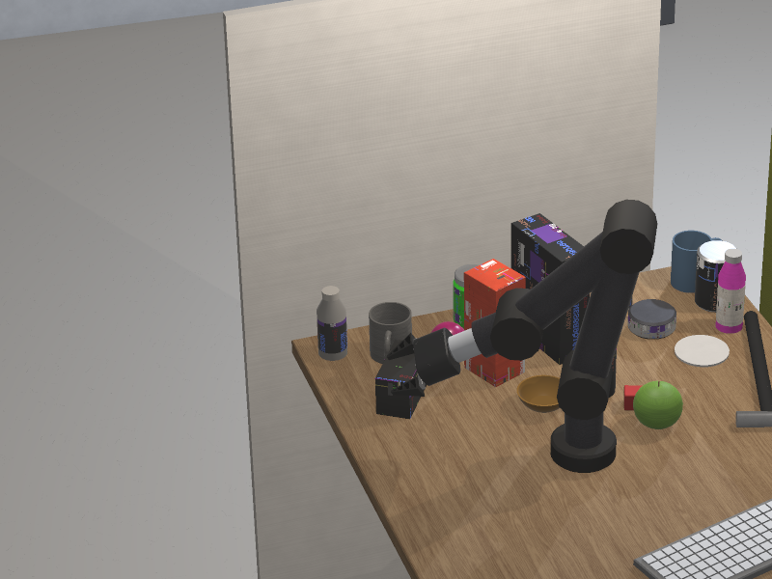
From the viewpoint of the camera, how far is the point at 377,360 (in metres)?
4.431

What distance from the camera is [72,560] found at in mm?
5449

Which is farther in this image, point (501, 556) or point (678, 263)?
point (678, 263)

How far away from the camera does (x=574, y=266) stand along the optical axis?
3.984 m

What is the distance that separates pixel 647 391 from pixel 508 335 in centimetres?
30.2

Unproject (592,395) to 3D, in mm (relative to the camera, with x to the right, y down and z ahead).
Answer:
(331, 169, 4070)

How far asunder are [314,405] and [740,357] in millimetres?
948

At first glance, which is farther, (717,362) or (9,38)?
(9,38)

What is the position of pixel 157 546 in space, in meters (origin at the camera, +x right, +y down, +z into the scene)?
(-0.492, 0.554, 5.482)

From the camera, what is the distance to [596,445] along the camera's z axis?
13.622 ft

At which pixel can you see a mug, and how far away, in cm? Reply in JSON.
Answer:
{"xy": [388, 327], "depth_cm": 438.4}

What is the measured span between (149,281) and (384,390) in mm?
2209

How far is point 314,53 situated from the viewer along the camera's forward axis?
180.23 inches

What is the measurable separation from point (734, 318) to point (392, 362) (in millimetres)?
630

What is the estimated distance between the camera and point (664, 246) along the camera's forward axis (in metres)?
6.476

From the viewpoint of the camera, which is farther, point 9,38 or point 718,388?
point 9,38

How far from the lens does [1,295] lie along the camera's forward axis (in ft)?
20.821

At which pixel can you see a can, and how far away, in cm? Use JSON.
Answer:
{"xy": [651, 318], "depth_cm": 446.7}

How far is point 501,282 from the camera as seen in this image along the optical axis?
427.8cm
